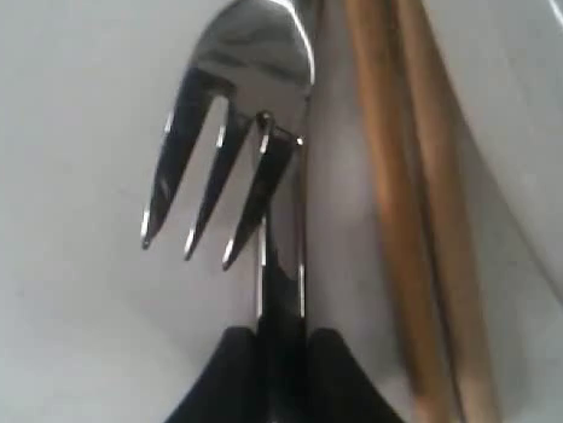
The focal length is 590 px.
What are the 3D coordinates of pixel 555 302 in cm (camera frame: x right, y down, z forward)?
(5.5, 1.8, 12.2)

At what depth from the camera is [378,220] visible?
0.390 ft

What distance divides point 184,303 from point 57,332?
26mm

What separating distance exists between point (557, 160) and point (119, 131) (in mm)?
85

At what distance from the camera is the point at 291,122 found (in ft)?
0.367

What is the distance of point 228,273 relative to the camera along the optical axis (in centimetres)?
11.8

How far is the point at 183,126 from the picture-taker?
0.363 feet

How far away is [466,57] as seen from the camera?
114 millimetres

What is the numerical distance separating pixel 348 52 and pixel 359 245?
0.123 feet

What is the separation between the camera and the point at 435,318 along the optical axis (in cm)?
11.8

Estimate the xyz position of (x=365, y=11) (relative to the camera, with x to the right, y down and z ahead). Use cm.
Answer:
(1.5, -3.7, 11.0)

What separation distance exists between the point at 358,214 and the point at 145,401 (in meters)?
0.058

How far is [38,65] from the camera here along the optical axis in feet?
0.369

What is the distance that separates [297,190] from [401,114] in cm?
2.4

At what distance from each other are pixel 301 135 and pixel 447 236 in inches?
1.35

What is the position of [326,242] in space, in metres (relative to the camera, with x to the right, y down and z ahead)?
(0.009, 0.006, 0.117)

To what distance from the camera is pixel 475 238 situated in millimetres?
119

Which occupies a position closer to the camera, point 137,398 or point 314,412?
point 314,412

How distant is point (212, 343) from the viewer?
0.120 metres
